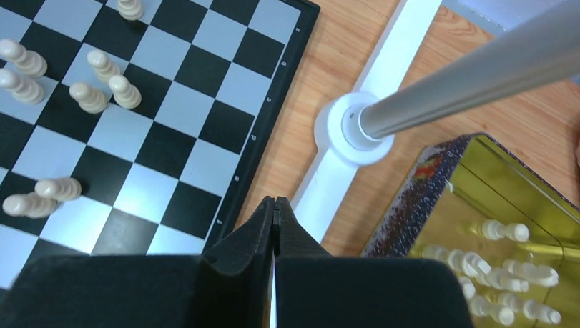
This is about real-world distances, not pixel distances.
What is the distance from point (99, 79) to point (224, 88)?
0.08 meters

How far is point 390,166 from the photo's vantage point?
10.37 inches

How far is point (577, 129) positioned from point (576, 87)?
1.81 inches

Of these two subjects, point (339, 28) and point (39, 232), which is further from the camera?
point (339, 28)

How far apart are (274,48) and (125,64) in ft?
0.35

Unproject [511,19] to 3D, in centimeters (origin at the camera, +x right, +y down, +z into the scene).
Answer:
(21.8, -14.2, 30.1)

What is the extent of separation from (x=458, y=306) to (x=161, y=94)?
0.22 meters

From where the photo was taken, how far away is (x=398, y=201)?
0.811 feet

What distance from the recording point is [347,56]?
268mm

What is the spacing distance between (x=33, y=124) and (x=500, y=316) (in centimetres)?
35.2

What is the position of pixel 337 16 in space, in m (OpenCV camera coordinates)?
(0.042, -0.130, 0.270)

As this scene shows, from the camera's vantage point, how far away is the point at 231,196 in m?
0.21

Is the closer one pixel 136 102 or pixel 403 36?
pixel 136 102

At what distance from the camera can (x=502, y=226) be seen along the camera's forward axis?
0.833ft

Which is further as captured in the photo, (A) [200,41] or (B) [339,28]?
(B) [339,28]

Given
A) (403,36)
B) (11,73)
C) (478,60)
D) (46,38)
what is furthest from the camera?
(403,36)

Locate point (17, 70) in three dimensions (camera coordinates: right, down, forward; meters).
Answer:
(-0.174, -0.060, 0.194)

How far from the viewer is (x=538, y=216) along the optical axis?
27.1 centimetres

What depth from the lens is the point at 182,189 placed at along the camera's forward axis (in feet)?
0.68

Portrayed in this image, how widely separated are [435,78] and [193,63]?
0.16m

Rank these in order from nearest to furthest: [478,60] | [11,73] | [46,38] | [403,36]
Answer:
1. [478,60]
2. [11,73]
3. [46,38]
4. [403,36]

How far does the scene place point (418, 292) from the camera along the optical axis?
1.22 inches

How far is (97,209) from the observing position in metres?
0.20
